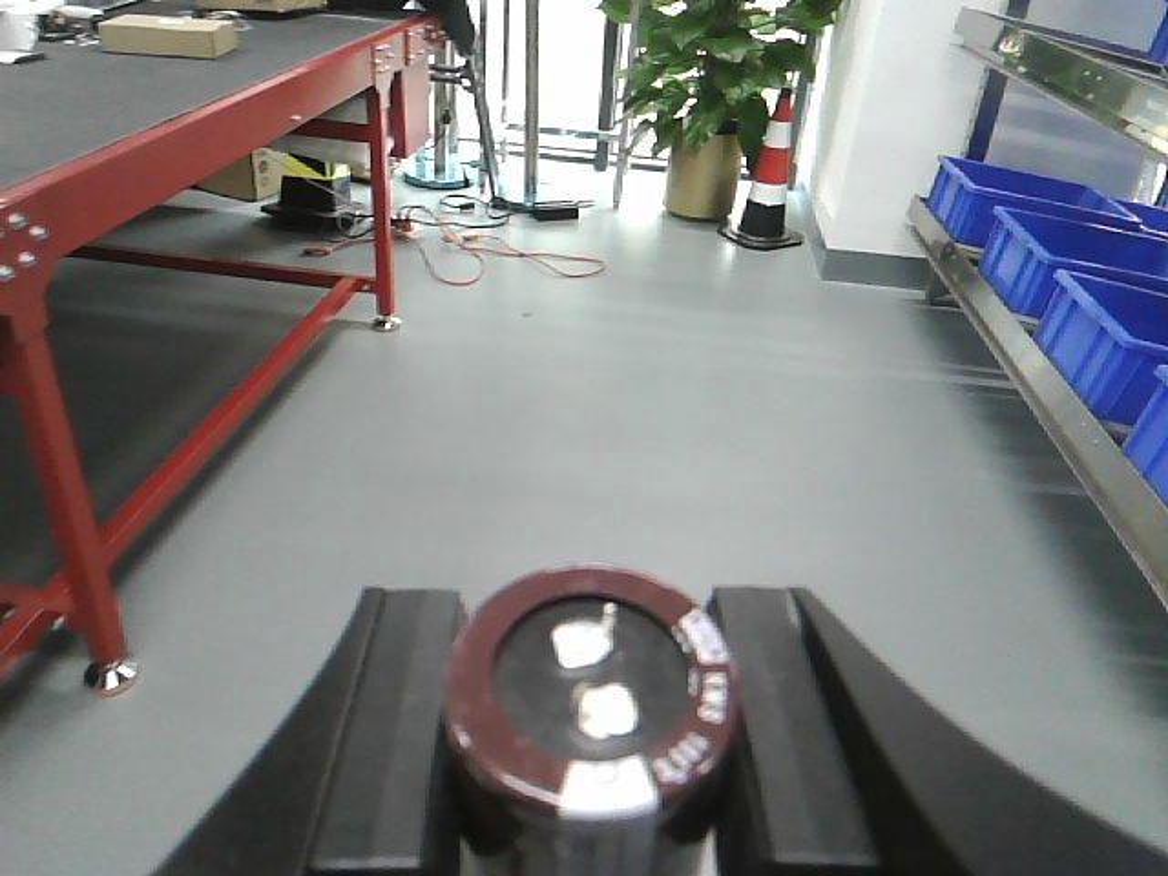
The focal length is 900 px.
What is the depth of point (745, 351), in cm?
256.3
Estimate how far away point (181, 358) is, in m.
2.325
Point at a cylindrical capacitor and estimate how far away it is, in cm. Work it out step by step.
Location: (594, 685)
Endpoints: (448, 720), (736, 720)
Size in pixels = 736 - 448 = 288 px
Actual size ~ 2.9 cm
Depth = focal length * actual size / size in pixels = 900 * 2.9 / 288 = 9.1 cm
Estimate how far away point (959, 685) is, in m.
1.572
